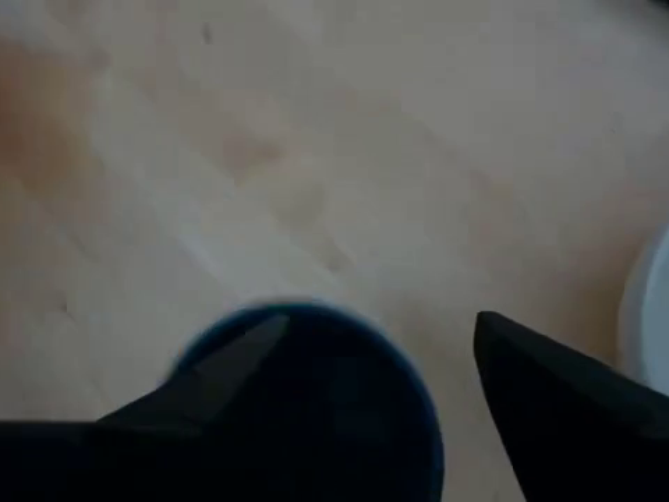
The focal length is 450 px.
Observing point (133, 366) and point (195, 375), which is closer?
point (195, 375)

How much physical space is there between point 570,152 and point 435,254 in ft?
0.271

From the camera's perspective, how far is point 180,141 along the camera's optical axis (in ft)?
0.829

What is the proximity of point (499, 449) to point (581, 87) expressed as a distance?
0.587ft

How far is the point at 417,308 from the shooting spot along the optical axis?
0.215 meters

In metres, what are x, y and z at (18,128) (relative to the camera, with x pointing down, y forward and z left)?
(-0.073, 0.271, 0.188)

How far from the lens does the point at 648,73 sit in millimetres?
222

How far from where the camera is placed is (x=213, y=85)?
25.7 cm

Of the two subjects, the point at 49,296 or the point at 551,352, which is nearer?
the point at 551,352

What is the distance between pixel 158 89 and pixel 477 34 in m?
0.180

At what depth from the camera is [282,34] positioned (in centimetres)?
25.8

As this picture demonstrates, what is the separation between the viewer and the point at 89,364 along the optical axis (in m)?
0.232

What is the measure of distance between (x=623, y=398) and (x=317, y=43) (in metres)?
0.238

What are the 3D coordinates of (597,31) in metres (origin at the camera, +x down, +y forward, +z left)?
(-0.113, 0.231, -0.135)

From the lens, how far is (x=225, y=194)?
0.242 metres

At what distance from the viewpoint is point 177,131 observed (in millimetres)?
254

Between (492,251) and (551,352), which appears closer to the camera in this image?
(551,352)

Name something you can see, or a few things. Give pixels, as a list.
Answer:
- small dark-blue cup (308, 405)
